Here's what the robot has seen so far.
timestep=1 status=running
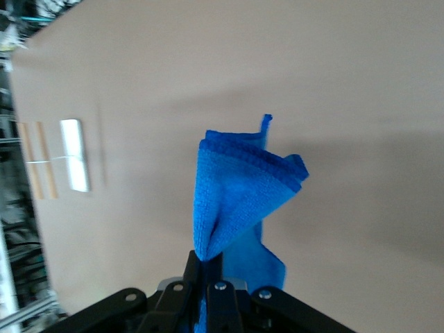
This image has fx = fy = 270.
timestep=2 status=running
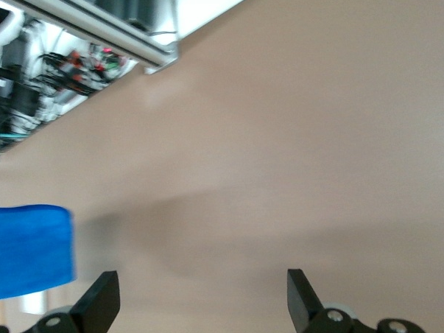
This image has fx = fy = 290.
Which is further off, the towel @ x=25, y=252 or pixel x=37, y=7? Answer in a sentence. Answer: My answer is the towel @ x=25, y=252.
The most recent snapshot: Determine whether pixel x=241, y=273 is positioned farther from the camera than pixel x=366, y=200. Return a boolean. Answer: True
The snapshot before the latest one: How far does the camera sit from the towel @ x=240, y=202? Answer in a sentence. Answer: I'd say 143mm.
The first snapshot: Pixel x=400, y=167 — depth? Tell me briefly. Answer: Depth: 332mm.
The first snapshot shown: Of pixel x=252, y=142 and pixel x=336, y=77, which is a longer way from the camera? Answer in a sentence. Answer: Pixel x=336, y=77, it's more distant.
